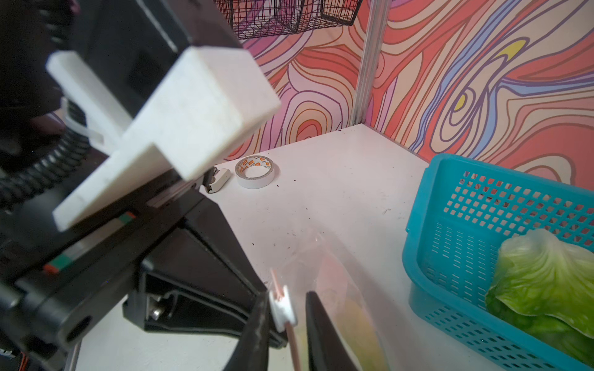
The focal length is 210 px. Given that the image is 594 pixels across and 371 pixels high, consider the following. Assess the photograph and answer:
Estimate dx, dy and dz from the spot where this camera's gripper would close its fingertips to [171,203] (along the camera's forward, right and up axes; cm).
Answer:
(1.3, -6.0, 4.2)

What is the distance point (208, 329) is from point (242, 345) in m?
0.068

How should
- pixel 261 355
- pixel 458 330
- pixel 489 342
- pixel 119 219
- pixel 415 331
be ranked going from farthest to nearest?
pixel 415 331, pixel 458 330, pixel 489 342, pixel 119 219, pixel 261 355

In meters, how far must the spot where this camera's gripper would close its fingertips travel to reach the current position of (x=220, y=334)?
0.052

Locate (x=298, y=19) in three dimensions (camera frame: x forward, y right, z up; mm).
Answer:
(465, 25, 347)

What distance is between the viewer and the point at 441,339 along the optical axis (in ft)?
0.837

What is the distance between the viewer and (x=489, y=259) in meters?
0.330

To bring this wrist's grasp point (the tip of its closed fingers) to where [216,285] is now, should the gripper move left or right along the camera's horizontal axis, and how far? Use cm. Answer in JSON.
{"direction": "left", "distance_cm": 3.5}

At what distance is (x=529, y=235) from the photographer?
28.7 centimetres

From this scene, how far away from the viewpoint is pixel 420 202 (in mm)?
280

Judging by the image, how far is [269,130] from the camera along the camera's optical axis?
62.1cm

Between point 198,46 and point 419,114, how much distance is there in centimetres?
64.4

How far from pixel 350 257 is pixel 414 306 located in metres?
0.099

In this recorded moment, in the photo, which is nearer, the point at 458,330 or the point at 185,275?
the point at 185,275

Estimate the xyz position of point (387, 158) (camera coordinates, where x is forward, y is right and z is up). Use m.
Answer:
(0.543, 0.263, 0.065)

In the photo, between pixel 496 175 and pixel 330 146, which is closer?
pixel 496 175

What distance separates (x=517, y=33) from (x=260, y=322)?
0.582m

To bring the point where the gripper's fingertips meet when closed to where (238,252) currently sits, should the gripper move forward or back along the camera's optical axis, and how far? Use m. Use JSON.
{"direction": "forward", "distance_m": 0.018}

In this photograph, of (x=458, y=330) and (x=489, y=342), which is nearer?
(x=489, y=342)

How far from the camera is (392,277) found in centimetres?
31.1

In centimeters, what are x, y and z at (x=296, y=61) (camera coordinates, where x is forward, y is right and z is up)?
(54.9, 2.5, 30.3)

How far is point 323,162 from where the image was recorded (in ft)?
1.761

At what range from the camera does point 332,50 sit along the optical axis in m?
0.575

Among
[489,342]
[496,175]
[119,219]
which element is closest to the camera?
[119,219]

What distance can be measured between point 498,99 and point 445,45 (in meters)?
0.155

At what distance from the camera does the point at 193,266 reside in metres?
0.097

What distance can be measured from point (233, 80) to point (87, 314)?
3.68 inches
